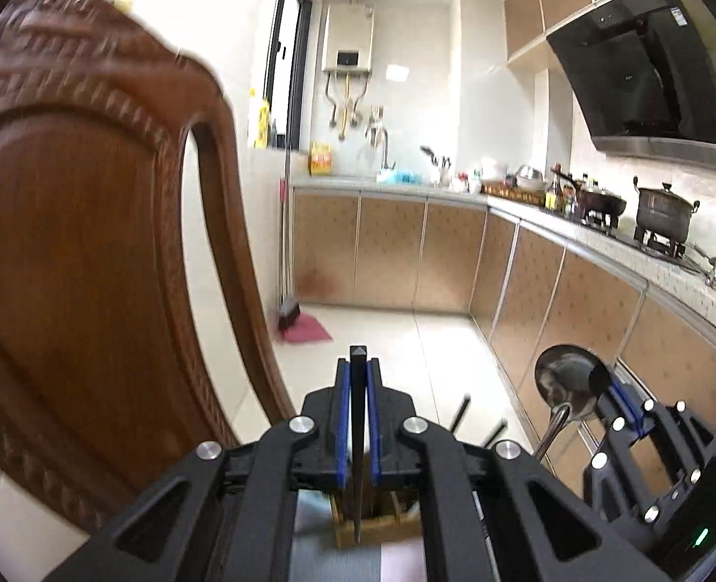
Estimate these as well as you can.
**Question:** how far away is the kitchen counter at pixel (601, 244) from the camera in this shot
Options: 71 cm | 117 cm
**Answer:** 71 cm

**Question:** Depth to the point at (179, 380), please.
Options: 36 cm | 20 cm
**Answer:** 20 cm

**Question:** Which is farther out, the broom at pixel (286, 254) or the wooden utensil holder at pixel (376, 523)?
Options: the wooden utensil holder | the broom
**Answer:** the broom

